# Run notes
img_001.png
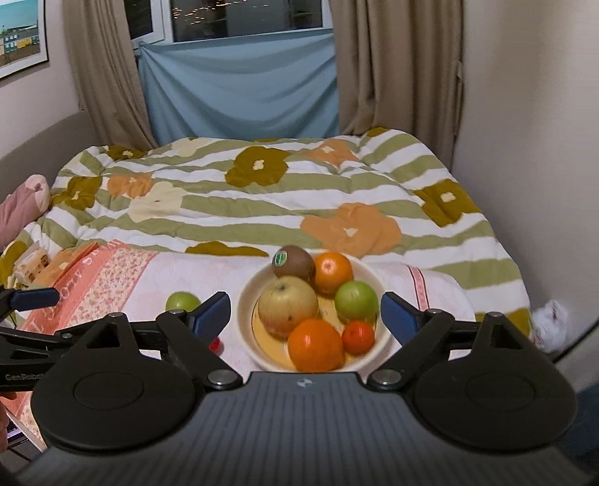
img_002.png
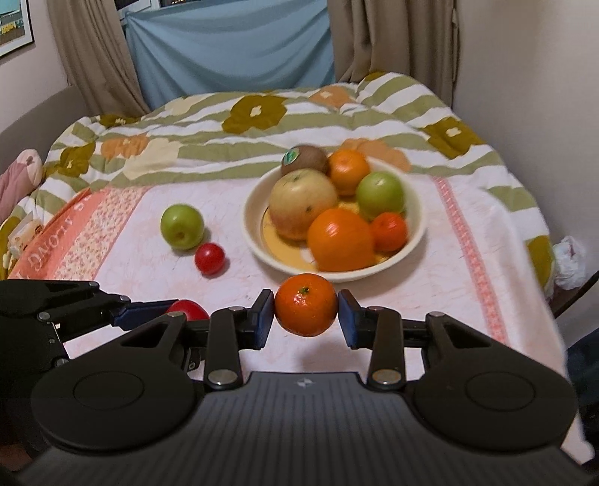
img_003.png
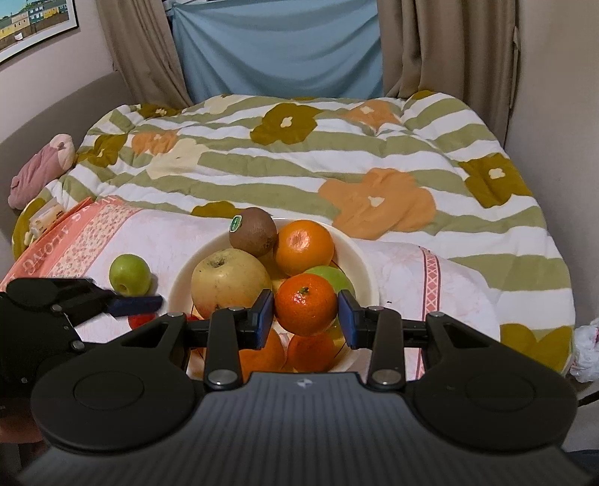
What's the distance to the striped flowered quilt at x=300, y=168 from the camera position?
I'd estimate 30.0 inches.

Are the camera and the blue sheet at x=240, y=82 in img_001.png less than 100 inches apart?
Yes

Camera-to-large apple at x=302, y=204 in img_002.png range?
Depth: 10.2 inches.

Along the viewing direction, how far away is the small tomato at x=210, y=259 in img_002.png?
Somewhere near 10.6 inches.

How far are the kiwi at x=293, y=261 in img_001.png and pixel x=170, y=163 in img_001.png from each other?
Around 43.4 inches, point to point.

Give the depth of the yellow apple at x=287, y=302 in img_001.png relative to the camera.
I'd say 12.0 inches.

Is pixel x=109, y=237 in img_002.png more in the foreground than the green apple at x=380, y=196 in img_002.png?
No

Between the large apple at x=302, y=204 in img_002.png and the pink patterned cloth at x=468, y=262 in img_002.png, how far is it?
My estimate is 7.3 inches.

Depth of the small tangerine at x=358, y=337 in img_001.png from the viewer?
About 11.5 inches.

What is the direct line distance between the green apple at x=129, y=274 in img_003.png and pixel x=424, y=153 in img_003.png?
Roughly 28.5 inches in a straight line.

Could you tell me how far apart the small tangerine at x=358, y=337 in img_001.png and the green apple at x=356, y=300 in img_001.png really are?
1.8 inches

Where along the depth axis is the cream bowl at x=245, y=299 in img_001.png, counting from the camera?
I'd estimate 14.0 inches.

